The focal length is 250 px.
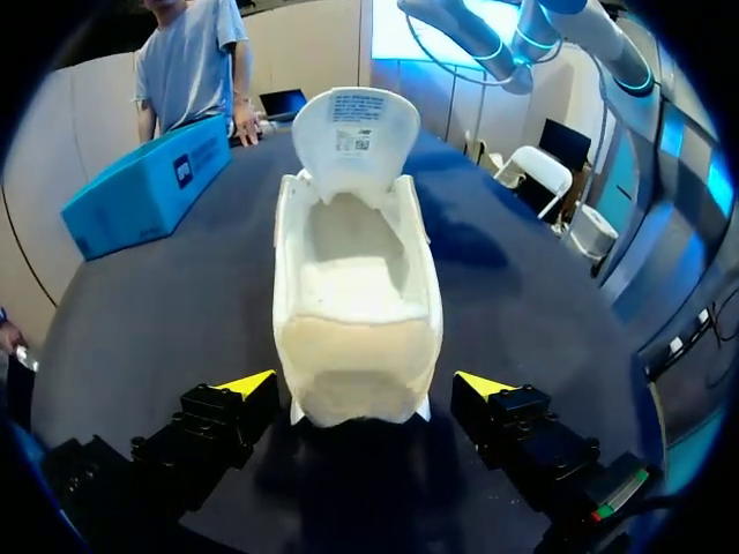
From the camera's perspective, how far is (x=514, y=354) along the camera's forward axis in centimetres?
18.2

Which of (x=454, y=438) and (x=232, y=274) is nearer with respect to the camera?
(x=454, y=438)

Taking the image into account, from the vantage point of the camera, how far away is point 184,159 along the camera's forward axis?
11.87 inches

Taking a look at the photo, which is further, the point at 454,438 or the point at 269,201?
the point at 269,201

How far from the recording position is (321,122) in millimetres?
119

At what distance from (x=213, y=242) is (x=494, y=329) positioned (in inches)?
13.56

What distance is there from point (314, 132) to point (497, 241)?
0.892 feet

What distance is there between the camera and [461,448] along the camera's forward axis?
13.2cm

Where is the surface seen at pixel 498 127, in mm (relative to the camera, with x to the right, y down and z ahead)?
(1203, -1426, 1676)

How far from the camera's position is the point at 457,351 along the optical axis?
0.187m

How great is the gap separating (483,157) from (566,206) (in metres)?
1.184

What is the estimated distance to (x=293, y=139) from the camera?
121mm

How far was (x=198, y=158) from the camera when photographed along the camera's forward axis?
35.2cm

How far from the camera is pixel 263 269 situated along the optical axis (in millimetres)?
244

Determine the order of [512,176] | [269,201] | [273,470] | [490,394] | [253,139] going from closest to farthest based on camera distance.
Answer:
[490,394]
[273,470]
[269,201]
[253,139]
[512,176]

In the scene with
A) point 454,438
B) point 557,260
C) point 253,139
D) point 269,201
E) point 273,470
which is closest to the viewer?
point 273,470

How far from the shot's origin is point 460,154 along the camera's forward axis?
58.7cm

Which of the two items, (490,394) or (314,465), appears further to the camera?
(314,465)

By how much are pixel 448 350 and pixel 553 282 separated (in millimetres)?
191

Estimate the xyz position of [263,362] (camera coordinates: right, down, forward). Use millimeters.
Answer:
(-82, 64, 173)

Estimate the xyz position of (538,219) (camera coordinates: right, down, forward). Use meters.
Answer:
(0.313, -0.114, 0.356)

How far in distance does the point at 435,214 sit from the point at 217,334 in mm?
311

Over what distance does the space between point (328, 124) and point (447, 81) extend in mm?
2165
